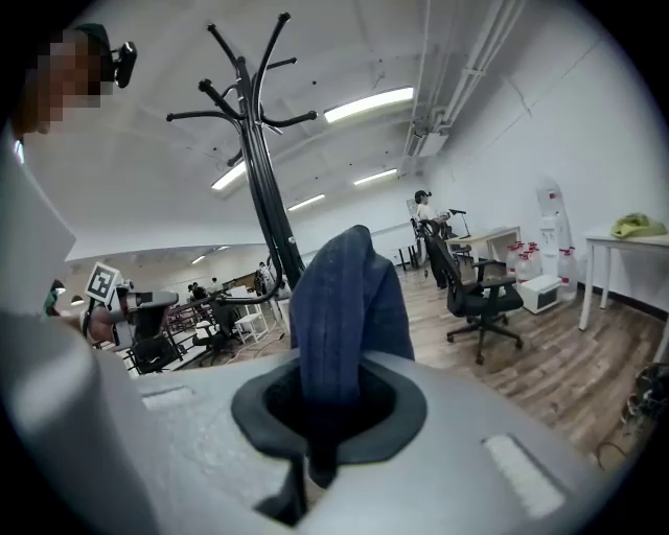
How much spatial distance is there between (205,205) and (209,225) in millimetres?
548

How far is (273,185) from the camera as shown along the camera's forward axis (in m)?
0.234

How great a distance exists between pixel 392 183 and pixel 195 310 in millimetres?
7147

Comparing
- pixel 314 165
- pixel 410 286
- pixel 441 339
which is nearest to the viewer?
pixel 441 339

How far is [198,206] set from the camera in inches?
119.46

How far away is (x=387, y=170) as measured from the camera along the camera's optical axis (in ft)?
13.271

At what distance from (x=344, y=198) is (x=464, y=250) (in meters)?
4.154

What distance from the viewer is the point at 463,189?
290.2 cm

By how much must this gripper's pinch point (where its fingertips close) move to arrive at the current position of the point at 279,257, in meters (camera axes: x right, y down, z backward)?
(-0.080, -0.069, -0.135)

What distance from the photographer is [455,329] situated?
4.570ft

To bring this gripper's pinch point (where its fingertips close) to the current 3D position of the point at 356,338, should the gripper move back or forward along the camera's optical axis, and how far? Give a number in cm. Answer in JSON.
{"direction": "back", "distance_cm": 2.7}

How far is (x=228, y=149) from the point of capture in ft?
7.942

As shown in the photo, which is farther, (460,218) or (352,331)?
(460,218)

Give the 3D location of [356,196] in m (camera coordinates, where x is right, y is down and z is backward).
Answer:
(0.799, -2.550, -5.355)

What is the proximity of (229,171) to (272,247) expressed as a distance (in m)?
2.936

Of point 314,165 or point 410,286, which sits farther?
point 314,165

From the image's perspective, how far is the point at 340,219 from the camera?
18.011 ft

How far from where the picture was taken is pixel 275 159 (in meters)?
3.140

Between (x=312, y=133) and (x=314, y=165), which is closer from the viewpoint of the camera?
(x=312, y=133)

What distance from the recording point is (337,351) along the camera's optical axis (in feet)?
0.258

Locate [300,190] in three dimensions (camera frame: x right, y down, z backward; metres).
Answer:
(-1.202, -2.708, -5.141)

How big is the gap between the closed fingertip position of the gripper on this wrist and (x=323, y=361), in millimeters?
29

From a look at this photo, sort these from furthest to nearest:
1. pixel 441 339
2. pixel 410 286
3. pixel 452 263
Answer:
pixel 410 286 → pixel 441 339 → pixel 452 263

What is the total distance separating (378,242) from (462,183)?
3.225 m

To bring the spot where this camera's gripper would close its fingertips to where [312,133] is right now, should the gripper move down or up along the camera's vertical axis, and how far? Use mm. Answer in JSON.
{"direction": "up", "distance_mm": 2904}

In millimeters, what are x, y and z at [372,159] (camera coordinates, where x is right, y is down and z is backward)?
(1138, -3261, -4120)

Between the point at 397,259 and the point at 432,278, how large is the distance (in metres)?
2.291
